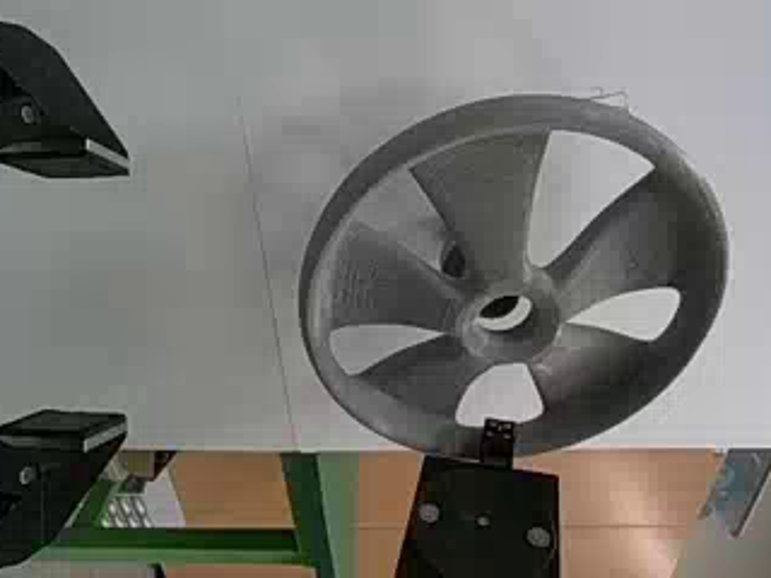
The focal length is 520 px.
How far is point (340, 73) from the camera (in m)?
0.419
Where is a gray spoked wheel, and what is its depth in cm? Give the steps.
Pixel: (649, 246)
Opposite edges: (306, 345), (717, 208)
Apparent span = √((717 - 306)² + (345 - 208)²) = 433 px
Physical span ≈ 27.3 cm
Distance = focal length · physical span / apparent span = 520 · 27.3 / 433 = 32.8 cm
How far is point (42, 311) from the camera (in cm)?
55.4
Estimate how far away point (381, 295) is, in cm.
38.0
